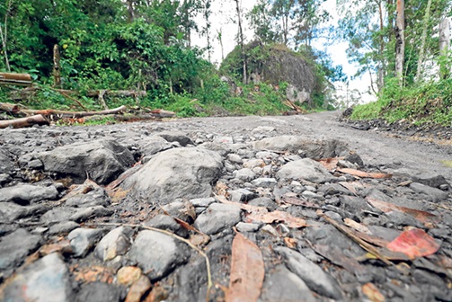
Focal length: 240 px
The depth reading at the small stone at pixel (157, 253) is 0.380 meters.
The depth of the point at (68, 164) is 0.643 meters.
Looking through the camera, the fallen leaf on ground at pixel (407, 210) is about 0.504 meters away.
